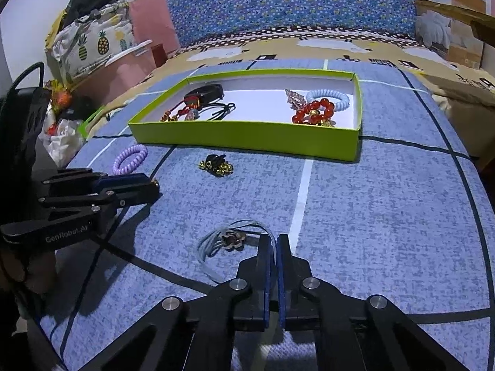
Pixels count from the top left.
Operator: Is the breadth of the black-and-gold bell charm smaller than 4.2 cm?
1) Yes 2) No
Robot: 1) Yes
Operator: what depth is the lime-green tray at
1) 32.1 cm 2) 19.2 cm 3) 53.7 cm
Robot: 2) 19.2 cm
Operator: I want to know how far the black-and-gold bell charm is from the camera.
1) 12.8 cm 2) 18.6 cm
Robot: 2) 18.6 cm
